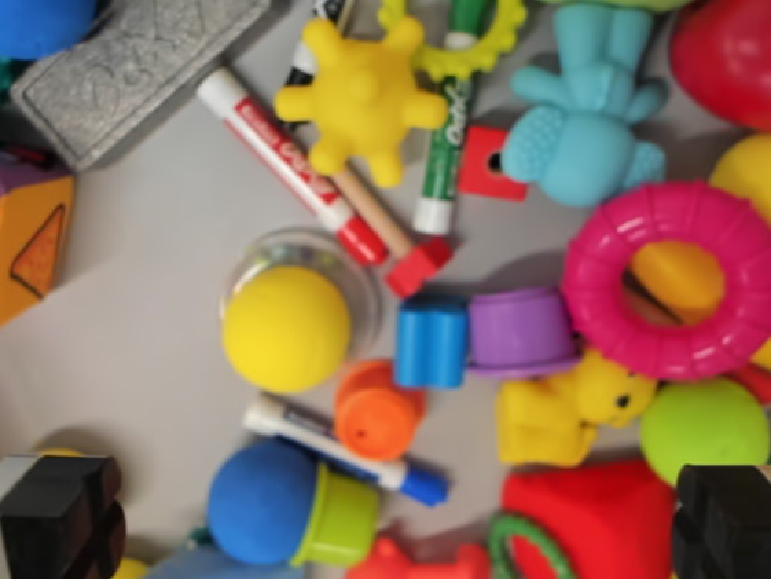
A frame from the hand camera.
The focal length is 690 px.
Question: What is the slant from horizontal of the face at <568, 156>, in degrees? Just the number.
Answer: 8

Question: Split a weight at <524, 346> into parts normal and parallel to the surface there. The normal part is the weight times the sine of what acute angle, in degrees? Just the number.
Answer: 73

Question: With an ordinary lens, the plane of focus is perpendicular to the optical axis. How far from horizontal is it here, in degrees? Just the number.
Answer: 16

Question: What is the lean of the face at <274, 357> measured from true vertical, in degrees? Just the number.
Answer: 84

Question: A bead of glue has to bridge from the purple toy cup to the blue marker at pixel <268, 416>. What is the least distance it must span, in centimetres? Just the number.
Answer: 7.7

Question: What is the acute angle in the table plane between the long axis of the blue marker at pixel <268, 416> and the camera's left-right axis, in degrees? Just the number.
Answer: 26

